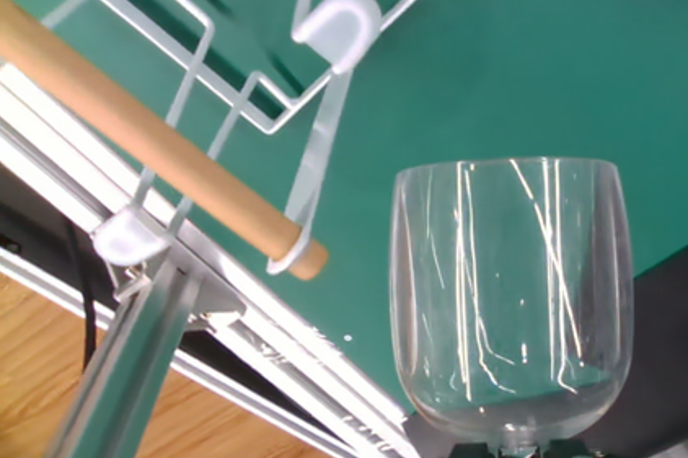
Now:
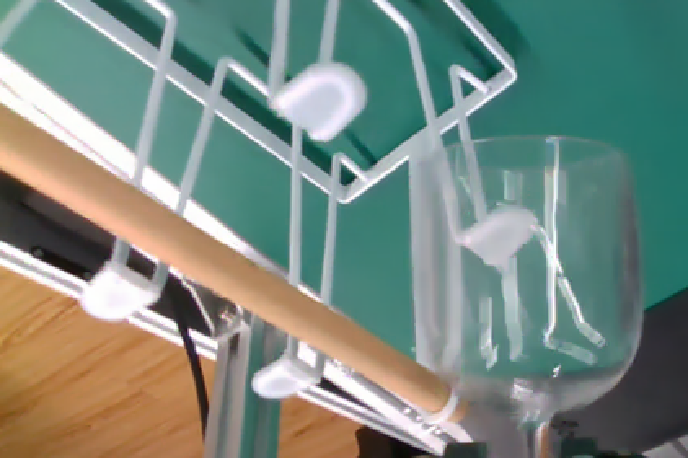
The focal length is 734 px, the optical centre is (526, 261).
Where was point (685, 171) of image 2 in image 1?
[636, 119]
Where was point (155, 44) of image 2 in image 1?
out of view
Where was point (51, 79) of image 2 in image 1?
out of view
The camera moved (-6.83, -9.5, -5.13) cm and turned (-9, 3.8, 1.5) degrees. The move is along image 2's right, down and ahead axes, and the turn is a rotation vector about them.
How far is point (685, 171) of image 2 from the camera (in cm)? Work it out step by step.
Match in image 1: (636, 119)
Lens distortion: small
Corrected for the turn = (636, 119) rotated by (9, -3.8, -1.5) degrees = (585, -6)
Shift in y = -6 - 171 = -177 px
Pixels from centre = -6 - 261 = -267 px
Depth = (focal length * move down - pixels from centre * move ahead) / shift = (734 * (-9.5) - (-267) * (-5.13)) / (-177) = (-6973 - 1369.71) / (-177) = -8342.71 / (-177) = 47.1 cm
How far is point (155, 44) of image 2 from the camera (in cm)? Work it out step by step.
Match in image 1: out of view, so can't triangulate
Depth ~ 36.2 cm
